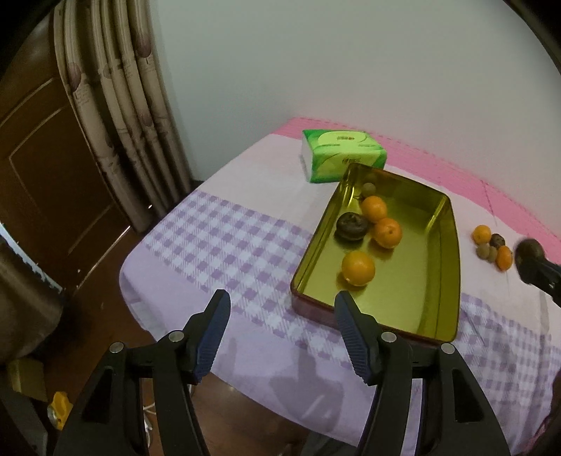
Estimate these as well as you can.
<question>Can you estimate how wide the dark round fruit at (x=351, y=225) actually is (centimetres)?</question>
<answer>I'd estimate 4.2 cm.</answer>
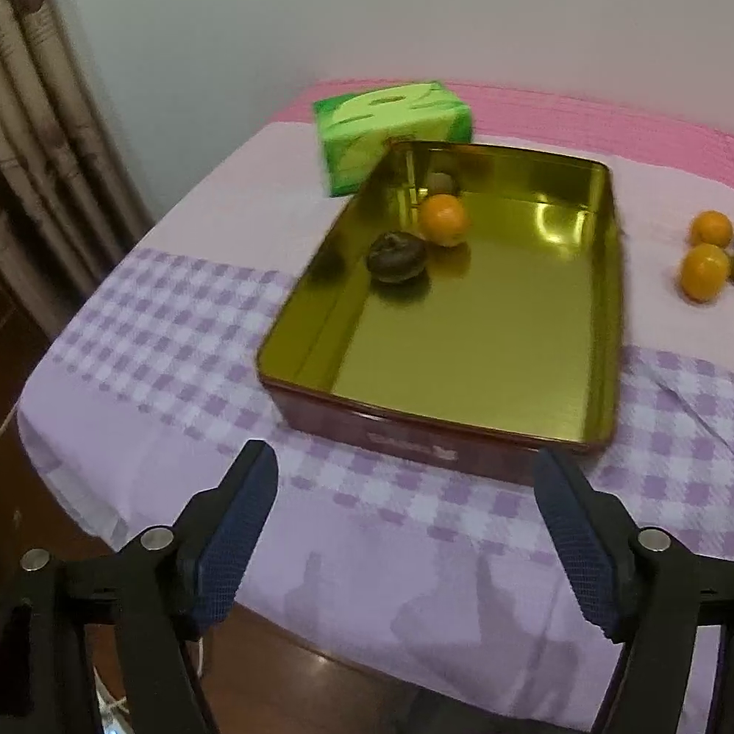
<question>Can you estimate how wide the orange at (x=444, y=223) actually is (centimetres)?</question>
<answer>I'd estimate 3.7 cm.</answer>
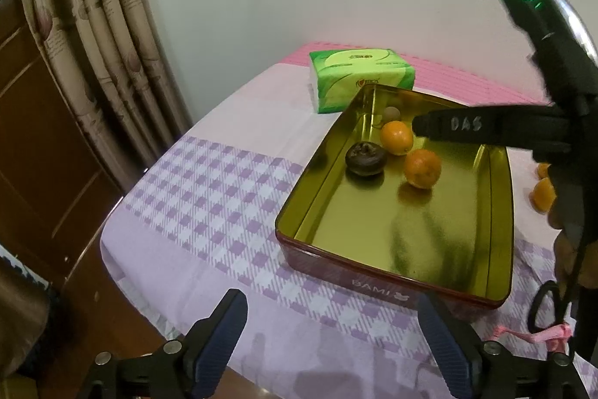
<question>Can you estimate how wide the dark fruit at (x=365, y=159) actually is (centimetres)?</question>
<answer>I'd estimate 4.3 cm.</answer>
